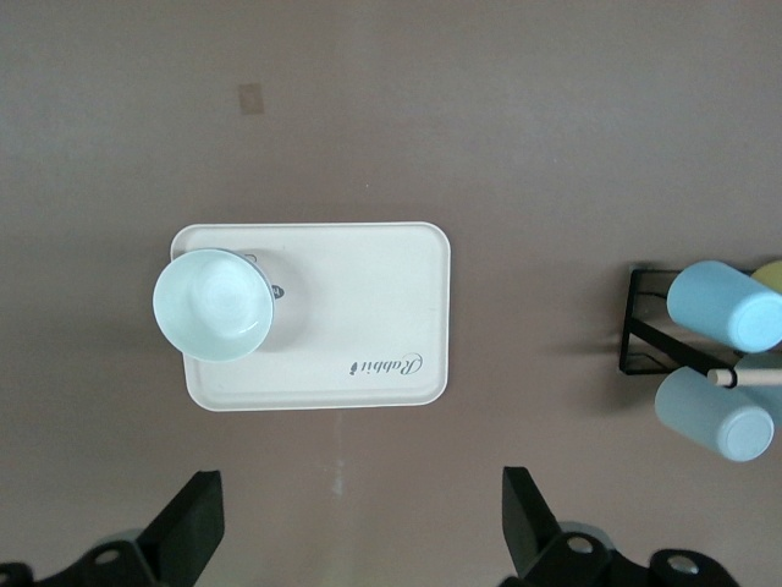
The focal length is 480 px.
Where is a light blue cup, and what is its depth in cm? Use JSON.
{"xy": [723, 307], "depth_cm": 42.5}
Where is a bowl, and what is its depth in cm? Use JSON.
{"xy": [211, 307], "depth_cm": 51.9}
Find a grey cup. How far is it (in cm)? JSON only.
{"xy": [715, 417], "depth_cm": 43.9}
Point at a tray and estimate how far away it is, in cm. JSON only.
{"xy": [367, 294], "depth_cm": 54.3}
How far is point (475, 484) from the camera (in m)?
0.62
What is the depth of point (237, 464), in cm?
58.8
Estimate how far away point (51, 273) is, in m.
0.52
